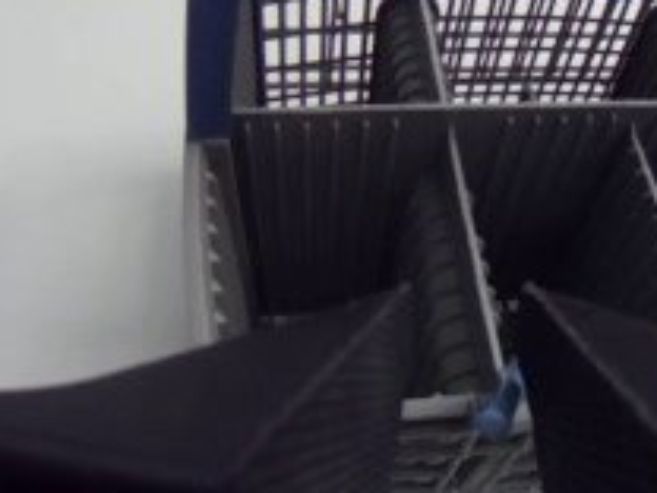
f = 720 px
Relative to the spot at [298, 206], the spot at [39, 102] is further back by 12 centimetres.
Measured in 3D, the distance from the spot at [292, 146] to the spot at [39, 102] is 20 centimetres.
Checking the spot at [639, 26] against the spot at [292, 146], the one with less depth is the spot at [292, 146].
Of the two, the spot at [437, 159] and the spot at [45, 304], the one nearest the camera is the spot at [437, 159].
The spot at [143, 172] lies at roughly 30 centimetres from the camera.
